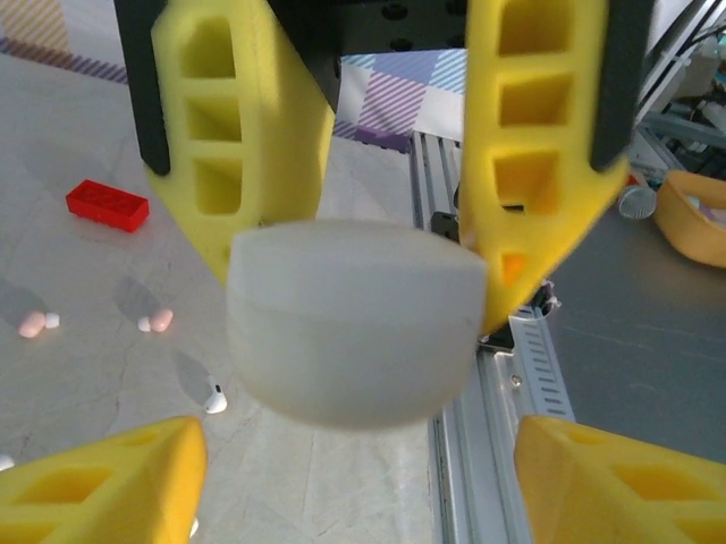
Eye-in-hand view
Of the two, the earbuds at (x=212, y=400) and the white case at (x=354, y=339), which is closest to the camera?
The white case.
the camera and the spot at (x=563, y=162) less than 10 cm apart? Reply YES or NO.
YES.
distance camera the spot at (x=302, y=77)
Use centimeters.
9.5 cm.
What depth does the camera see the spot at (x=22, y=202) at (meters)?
0.421 m.
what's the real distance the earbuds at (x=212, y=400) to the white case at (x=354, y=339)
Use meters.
0.304 m.
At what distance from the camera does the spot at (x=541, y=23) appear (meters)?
0.070 m.
